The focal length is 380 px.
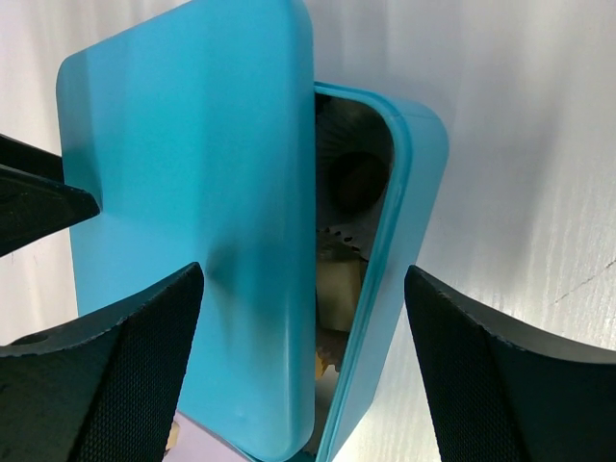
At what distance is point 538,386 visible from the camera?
65 millimetres

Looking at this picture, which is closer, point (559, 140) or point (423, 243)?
point (559, 140)

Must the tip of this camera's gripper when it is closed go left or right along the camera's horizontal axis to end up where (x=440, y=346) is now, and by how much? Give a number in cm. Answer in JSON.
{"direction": "right", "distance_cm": 4.2}

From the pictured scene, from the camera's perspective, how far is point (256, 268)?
5.42 inches

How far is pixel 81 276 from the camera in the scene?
0.726 ft

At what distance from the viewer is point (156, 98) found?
0.157 metres

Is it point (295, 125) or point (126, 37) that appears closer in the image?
point (295, 125)

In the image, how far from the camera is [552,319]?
0.155 metres

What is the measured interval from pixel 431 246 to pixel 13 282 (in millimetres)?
523

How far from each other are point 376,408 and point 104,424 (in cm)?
16.5

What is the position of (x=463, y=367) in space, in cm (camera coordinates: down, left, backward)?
(3.5, -3.9, -9.5)

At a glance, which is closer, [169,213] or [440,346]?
[440,346]

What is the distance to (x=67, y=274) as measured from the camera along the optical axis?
1.257ft

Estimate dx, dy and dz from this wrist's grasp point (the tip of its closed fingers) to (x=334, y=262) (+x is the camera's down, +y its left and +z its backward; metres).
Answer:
(-0.002, -0.015, -0.036)

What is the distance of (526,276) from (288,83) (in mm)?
124

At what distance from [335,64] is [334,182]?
60mm

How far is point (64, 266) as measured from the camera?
385 millimetres

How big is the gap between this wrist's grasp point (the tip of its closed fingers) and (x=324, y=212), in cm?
3.6

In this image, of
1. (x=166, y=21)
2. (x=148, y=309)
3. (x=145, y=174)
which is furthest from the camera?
(x=145, y=174)

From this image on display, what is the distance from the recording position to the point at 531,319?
0.522 ft

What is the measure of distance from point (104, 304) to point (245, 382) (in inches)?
4.29

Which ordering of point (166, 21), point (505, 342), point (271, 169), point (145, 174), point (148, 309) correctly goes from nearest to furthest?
point (505, 342)
point (148, 309)
point (271, 169)
point (166, 21)
point (145, 174)

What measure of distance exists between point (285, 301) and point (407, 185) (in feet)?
0.188

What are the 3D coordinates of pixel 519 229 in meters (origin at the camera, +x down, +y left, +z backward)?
(0.000, -0.087, -0.155)

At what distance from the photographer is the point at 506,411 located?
75mm

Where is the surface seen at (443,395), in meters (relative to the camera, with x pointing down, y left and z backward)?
(0.048, -0.039, -0.110)

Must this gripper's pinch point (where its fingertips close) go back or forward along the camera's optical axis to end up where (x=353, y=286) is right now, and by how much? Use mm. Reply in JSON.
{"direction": "forward", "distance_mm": 31}
